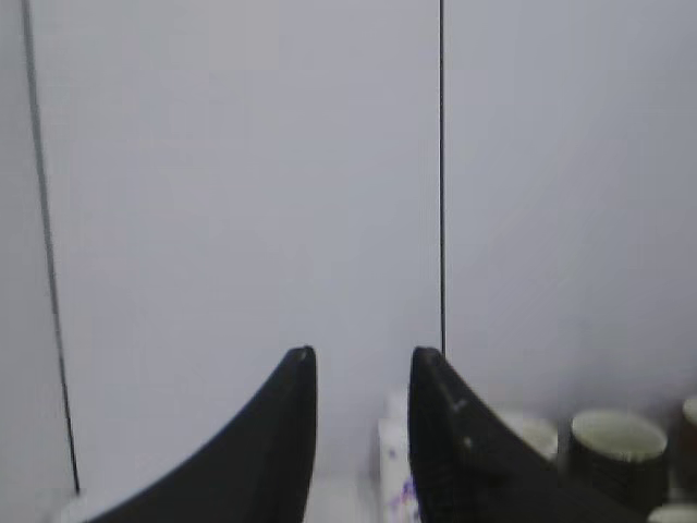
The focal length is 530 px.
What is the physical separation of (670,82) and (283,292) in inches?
17.56

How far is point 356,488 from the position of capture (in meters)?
0.57

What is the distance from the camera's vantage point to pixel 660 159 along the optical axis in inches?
21.92

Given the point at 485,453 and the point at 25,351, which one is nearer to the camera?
the point at 485,453

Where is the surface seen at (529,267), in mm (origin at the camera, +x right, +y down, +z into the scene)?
(192, 25, 568)

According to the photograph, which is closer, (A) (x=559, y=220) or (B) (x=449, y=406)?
(B) (x=449, y=406)

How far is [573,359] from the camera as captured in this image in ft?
1.93

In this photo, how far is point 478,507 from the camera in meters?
0.06

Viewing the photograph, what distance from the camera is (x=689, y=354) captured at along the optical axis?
594 mm

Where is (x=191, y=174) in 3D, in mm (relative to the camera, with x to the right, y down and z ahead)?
(-156, -68, 532)

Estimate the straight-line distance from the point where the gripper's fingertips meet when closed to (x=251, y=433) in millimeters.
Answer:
42

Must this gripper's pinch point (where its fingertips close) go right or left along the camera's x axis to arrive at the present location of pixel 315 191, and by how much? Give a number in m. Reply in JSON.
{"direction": "left", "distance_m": 0.036}

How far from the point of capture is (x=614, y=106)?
1.788 ft

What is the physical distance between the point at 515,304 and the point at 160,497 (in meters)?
0.55

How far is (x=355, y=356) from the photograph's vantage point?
0.57 metres

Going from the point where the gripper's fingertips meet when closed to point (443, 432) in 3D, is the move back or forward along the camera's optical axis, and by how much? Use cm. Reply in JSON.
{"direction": "back", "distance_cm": 3.7}

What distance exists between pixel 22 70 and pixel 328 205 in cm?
31.0

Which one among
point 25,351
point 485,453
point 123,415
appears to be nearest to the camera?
point 485,453

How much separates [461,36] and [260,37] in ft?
0.64

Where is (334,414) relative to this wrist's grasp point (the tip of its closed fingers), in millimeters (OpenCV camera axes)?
(-17, 153, 460)

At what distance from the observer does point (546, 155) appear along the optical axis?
54.9cm

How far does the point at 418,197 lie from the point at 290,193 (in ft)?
0.43

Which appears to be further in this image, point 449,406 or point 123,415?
point 123,415

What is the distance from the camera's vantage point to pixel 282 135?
0.53m

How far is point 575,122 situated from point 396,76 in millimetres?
187

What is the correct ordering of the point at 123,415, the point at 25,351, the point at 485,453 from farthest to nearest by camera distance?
1. the point at 123,415
2. the point at 25,351
3. the point at 485,453

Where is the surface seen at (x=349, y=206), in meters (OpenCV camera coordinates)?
(0.001, -0.038, 0.545)
